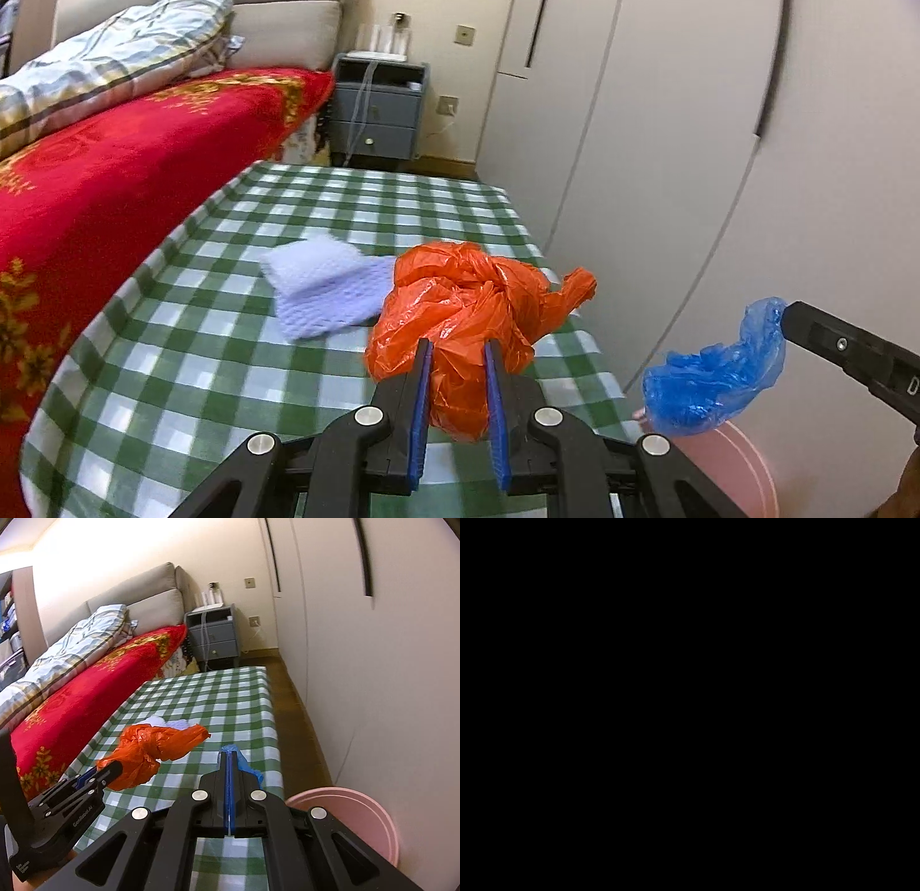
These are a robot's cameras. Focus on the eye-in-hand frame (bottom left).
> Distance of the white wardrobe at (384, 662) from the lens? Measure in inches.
around 9.4 inches
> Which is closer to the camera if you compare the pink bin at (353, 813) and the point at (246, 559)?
the pink bin at (353, 813)
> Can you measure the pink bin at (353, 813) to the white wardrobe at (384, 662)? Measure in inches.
around 10.8 inches
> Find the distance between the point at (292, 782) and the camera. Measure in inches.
around 24.7 inches
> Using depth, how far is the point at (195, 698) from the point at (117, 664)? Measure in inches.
around 15.9 inches
